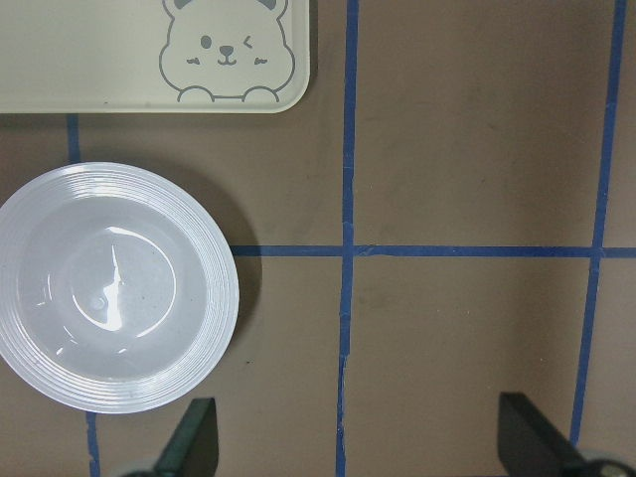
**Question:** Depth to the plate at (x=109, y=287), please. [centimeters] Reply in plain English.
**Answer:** The depth of the plate at (x=109, y=287) is 42 centimeters.

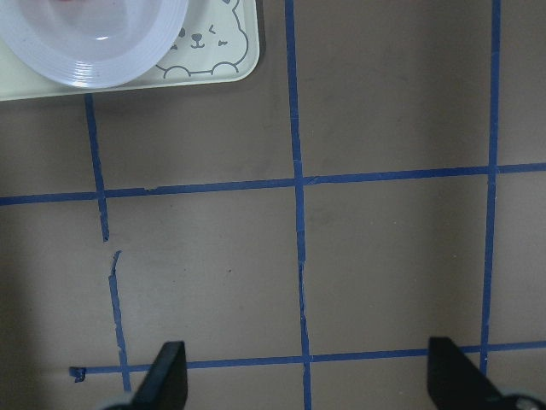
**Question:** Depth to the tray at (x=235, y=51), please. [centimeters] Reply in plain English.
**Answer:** The depth of the tray at (x=235, y=51) is 46 centimeters.

